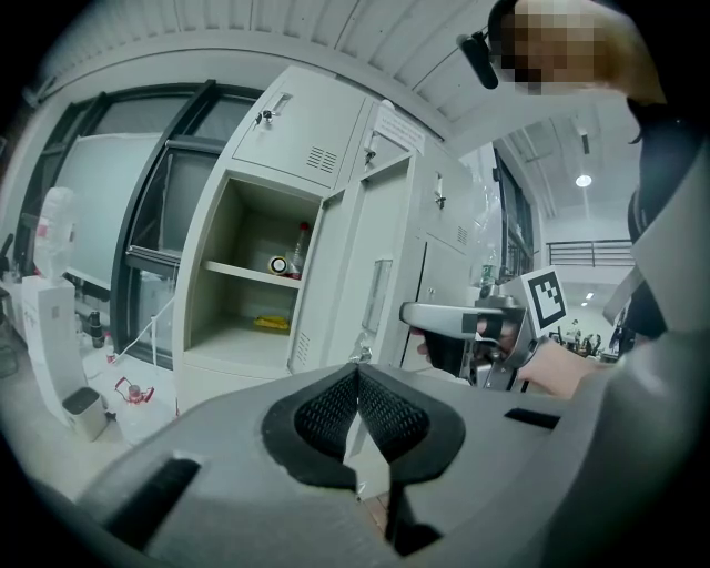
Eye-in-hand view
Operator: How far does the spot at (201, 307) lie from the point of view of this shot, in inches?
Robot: It's about 13.7 in away.
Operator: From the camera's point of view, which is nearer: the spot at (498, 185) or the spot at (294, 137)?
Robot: The spot at (294, 137), by the look of it.
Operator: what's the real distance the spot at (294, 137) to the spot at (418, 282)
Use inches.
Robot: Around 21.4 in.
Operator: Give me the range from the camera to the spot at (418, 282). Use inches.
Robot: 20.1 in, roughly.
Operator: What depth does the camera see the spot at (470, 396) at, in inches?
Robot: Somewhere near 2.3 in.
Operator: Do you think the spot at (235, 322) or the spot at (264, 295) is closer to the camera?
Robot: the spot at (235, 322)
